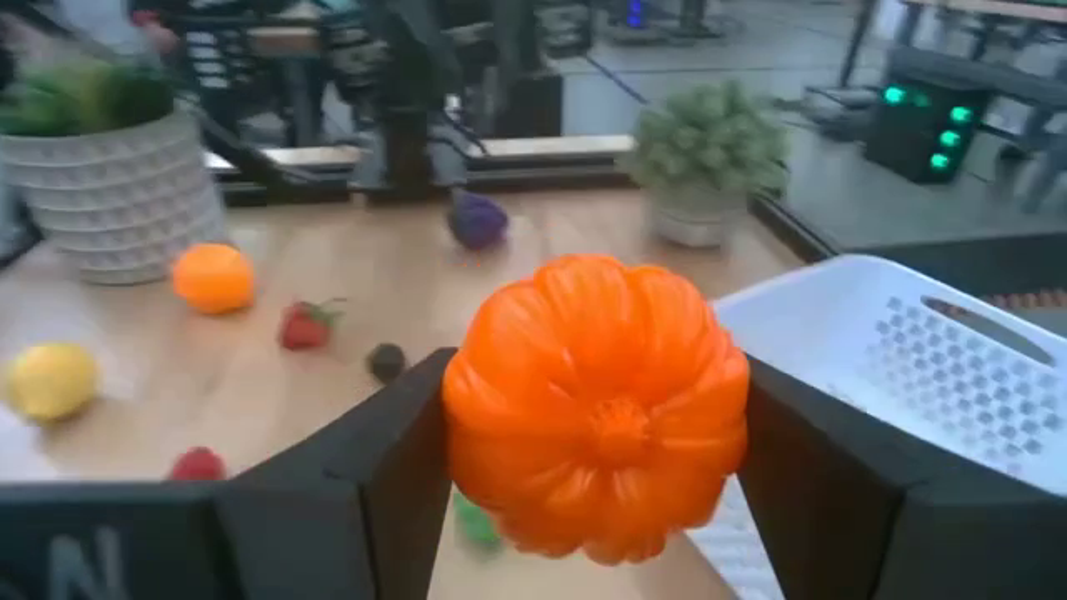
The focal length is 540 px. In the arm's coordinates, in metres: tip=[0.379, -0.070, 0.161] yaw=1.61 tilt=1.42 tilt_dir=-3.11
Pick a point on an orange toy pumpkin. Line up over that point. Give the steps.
Orange toy pumpkin: at (596, 425)
Going straight down, the gripper lands at: (583, 388)
Gap right in the picture ≈ -0.001 m
Gap up in the picture ≈ -0.023 m
Picture right, in the arm's axes = (cos(yaw), sin(yaw)) = (cos(1.61), sin(1.61)) = (-0.039, 0.999)
Picture up, in the arm's axes = (-sin(yaw), cos(yaw)) = (-0.999, -0.039)
Move = gap right × picture right + gap up × picture up = -0.001 × (-0.039, 0.999) + (-0.023) × (-0.999, -0.039) = (0.023, 0.000) m
Goal = tip + move = (0.379, -0.070) + (0.023, 0.000) = (0.402, -0.070) m
Distance to move = √(0.023² + 0.000²) = 0.023 m
Lined up before the move (within 0.02 m)? 0.023 ≥ 0.02, so no
